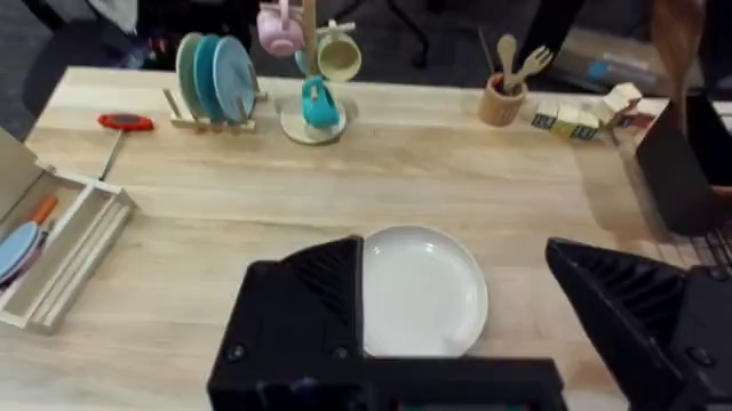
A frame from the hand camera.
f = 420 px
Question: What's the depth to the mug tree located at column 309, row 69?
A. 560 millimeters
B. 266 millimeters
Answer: A

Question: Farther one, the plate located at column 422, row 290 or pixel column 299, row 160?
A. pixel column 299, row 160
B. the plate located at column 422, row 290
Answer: A

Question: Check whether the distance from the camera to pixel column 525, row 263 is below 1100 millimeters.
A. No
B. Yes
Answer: B

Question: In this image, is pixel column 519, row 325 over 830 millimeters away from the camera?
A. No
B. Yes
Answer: A

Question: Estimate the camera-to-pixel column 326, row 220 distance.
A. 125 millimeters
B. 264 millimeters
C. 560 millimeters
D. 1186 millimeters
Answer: C

